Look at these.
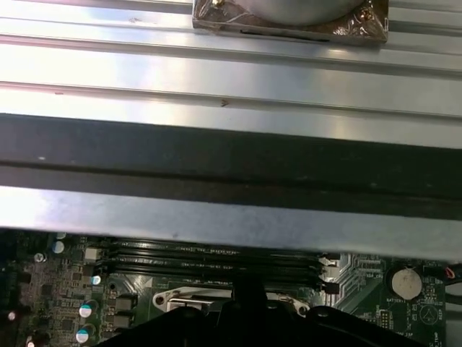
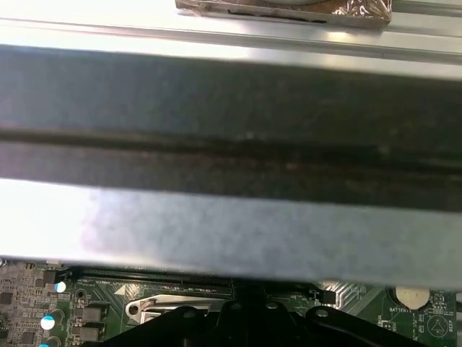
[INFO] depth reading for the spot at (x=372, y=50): 217 mm
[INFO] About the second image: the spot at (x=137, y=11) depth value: 216 mm
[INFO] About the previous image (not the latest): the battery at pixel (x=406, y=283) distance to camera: 185 mm
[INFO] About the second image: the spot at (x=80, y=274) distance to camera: 163 mm
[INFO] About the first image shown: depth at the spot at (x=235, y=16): 230 mm
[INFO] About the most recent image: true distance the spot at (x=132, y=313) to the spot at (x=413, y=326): 165 mm
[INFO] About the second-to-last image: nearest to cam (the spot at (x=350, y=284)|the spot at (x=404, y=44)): The spot at (x=350, y=284)
